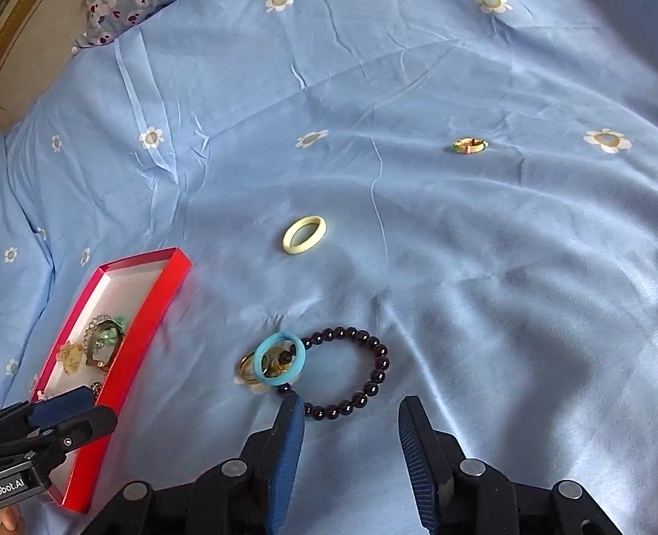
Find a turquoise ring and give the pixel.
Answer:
(278, 358)

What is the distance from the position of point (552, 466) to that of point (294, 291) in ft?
0.635

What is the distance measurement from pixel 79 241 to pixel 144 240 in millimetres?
312

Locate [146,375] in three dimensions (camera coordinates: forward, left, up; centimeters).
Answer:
(25.5, 16.2, -8.9)

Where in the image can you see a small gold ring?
(470, 145)

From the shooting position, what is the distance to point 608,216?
0.152 metres

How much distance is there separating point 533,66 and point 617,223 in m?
0.294

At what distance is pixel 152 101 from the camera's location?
0.516 metres

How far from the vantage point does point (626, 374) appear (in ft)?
0.307

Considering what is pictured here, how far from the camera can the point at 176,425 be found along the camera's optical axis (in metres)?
0.194

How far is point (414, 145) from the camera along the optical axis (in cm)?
29.4

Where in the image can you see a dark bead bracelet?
(367, 380)

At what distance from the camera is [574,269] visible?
0.145m

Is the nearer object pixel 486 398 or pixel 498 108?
pixel 486 398

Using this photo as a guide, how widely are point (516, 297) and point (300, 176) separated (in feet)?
0.833

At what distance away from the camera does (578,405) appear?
98mm

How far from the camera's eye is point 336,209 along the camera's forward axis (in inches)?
10.64

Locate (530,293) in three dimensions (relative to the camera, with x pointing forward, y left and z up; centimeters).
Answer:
(15.1, -10.3, -1.1)

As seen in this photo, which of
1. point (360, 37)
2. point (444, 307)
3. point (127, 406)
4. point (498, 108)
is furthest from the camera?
point (360, 37)

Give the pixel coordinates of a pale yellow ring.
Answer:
[305,235]

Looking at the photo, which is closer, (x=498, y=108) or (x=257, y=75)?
(x=498, y=108)
